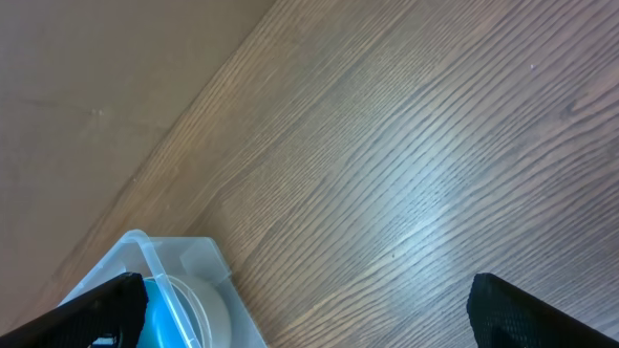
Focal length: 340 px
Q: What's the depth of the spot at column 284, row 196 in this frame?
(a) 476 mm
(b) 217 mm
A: (a) 476 mm
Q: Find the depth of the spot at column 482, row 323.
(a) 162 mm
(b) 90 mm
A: (b) 90 mm
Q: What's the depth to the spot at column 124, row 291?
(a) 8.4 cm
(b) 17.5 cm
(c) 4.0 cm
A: (a) 8.4 cm
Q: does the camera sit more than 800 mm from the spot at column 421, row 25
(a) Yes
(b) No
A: (b) No
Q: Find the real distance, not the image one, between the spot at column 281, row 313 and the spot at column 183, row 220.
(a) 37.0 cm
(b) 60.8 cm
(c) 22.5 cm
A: (c) 22.5 cm
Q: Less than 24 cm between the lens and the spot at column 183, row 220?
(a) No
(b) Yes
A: (a) No
